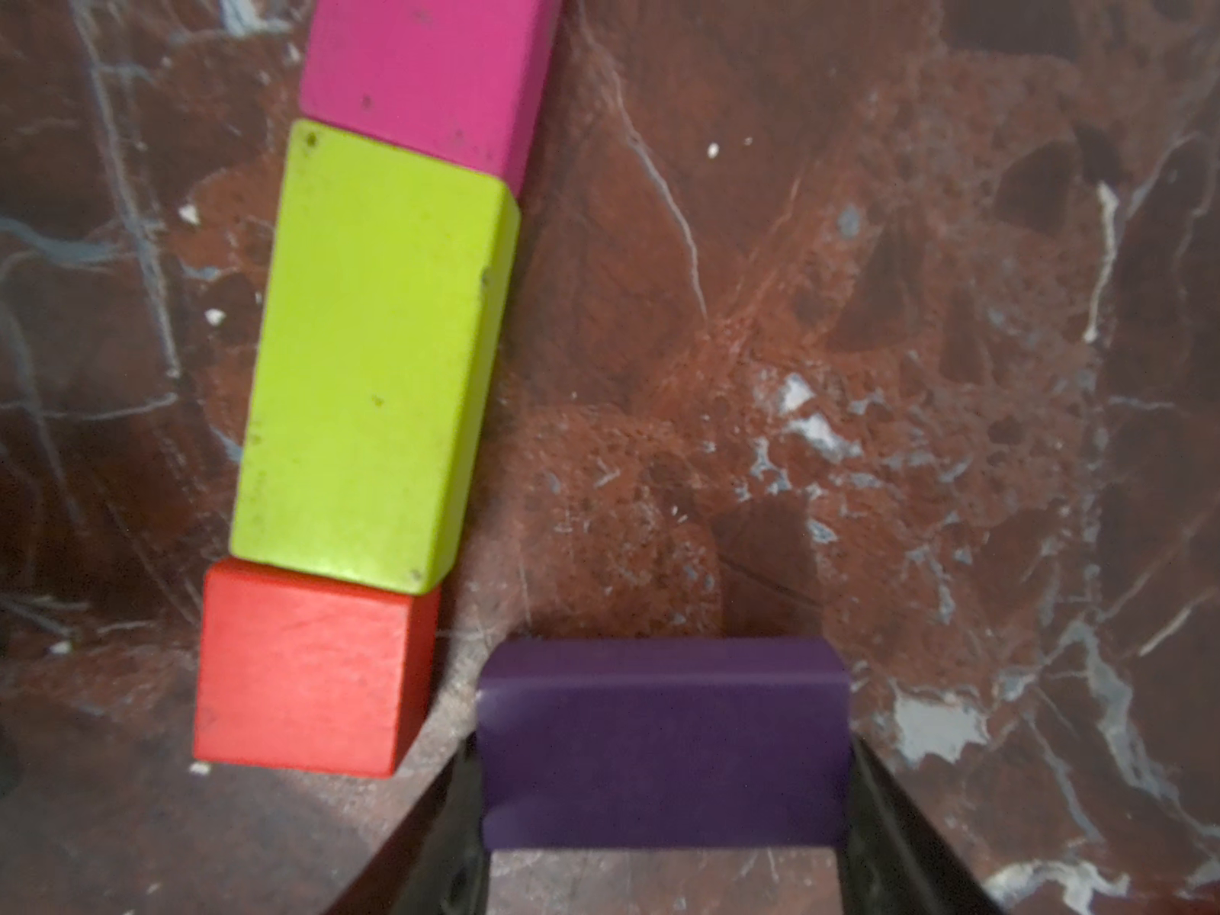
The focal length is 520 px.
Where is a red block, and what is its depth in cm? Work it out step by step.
Location: (313, 650)
Edges: (305, 769), (323, 579)
Apparent size = sqrt((323 - 305)^2 + (769 - 579)^2) = 191 px
Physical size ≈ 2.9 cm
Distance from the camera = focal length * physical size / apparent size = 520 * 2.9 / 191 = 7.9 cm
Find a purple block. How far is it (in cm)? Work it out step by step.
Location: (654, 741)
Edges: (478, 746), (849, 741)
Apparent size = sqrt((849 - 478)^2 + (746 - 741)^2) = 371 px
Physical size ≈ 6.0 cm
Distance from the camera = focal length * physical size / apparent size = 520 * 6.0 / 371 = 8.4 cm
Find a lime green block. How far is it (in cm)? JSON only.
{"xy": [395, 233], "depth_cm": 7.3}
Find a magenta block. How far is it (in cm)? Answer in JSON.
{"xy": [425, 74], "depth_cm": 7.1}
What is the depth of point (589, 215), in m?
0.089
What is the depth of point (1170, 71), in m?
0.094
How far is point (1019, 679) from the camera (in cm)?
10.6
